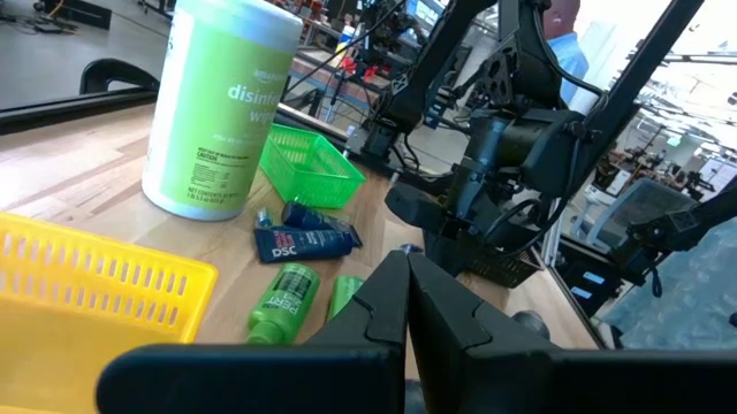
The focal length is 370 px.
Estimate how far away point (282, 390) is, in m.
0.035
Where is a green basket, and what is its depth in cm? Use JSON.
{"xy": [316, 178], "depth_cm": 48.5}
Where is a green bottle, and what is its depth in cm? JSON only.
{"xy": [280, 311], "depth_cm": 29.1}
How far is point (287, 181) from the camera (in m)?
0.488
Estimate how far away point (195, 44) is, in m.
0.308
